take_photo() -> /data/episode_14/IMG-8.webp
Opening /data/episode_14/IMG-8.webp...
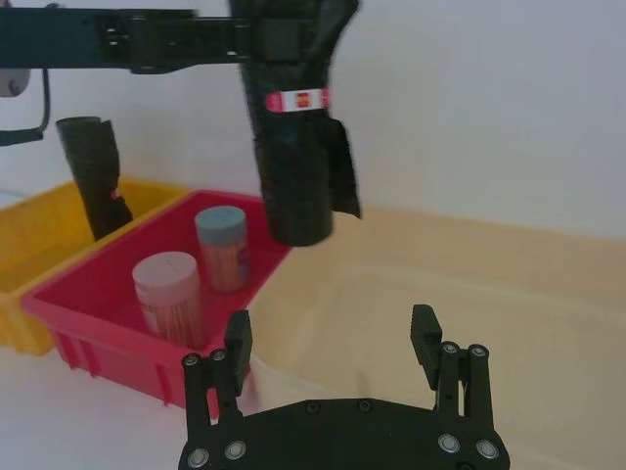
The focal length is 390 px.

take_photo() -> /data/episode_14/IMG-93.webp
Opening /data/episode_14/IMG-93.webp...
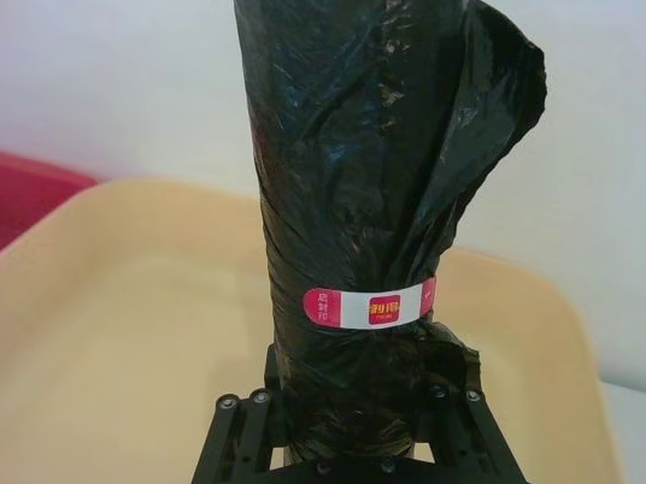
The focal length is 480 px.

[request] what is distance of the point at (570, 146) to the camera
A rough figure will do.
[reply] 293 mm
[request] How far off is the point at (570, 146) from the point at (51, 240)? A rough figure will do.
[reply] 341 mm
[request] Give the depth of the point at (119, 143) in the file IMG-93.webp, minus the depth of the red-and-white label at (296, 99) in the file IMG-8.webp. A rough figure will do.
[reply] 164 mm
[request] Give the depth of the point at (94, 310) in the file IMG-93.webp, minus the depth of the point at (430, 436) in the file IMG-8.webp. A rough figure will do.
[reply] 252 mm
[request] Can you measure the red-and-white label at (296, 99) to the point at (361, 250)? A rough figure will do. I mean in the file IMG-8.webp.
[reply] 268 mm
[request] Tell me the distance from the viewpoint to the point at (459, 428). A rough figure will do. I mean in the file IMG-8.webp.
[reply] 103 mm
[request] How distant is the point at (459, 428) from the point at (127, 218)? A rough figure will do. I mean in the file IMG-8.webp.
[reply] 462 mm
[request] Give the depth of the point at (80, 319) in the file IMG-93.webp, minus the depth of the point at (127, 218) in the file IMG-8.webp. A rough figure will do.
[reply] -129 mm
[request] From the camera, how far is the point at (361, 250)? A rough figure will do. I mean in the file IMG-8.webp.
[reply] 446 mm
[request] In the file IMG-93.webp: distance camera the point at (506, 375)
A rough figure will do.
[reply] 353 mm
